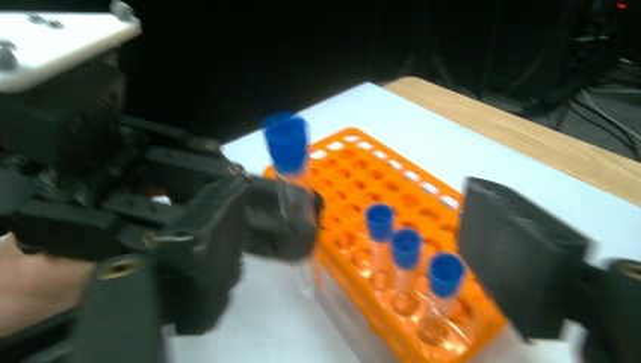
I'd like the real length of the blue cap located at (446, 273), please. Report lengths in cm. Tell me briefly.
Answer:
End to end, the blue cap located at (446, 273) spans about 2.1 centimeters.
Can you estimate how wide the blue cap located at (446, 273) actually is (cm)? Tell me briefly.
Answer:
Measured across, the blue cap located at (446, 273) comes to 1.4 centimeters.
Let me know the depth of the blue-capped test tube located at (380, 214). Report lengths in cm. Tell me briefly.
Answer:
In camera coordinates, the blue-capped test tube located at (380, 214) has a depth of 18.4 centimeters.
